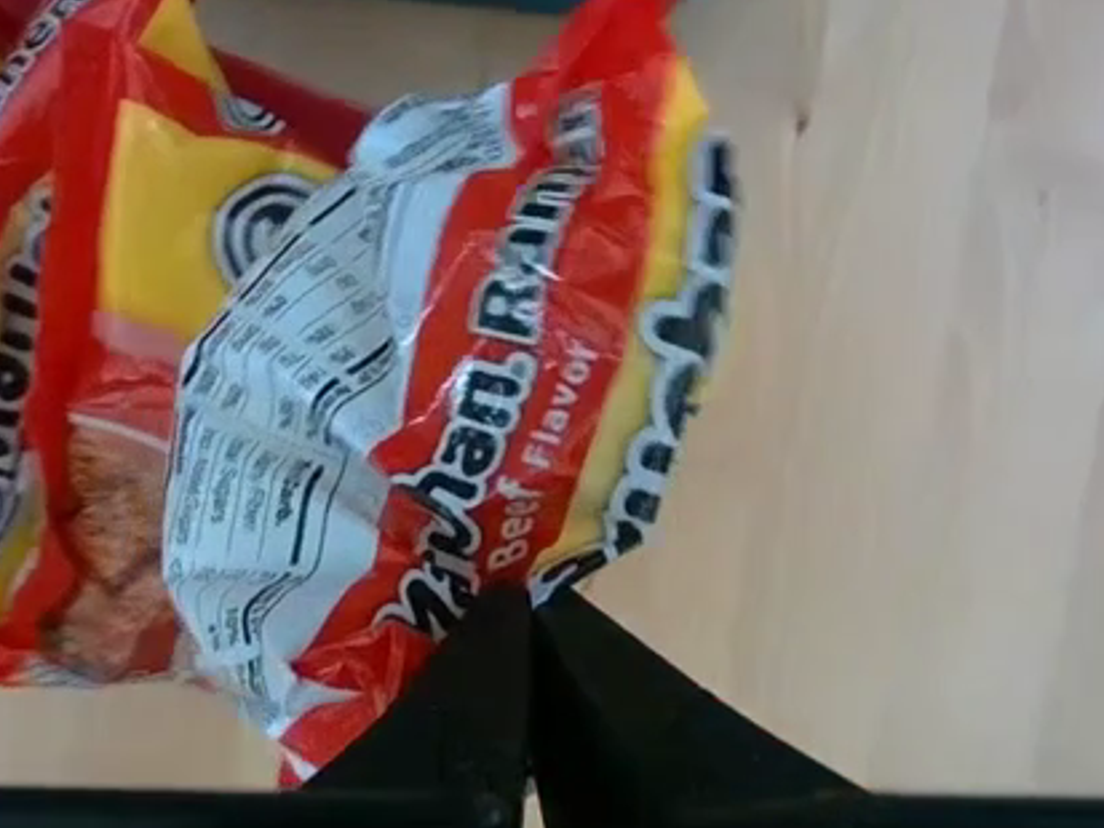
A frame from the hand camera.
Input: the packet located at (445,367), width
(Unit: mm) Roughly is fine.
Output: 60
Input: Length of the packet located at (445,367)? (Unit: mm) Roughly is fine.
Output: 88
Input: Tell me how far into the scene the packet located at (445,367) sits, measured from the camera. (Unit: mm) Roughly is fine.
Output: 101
